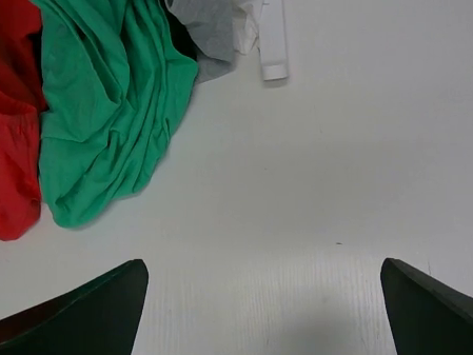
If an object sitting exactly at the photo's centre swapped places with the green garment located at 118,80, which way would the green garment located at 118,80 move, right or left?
right
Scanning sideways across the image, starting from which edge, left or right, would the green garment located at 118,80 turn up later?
right
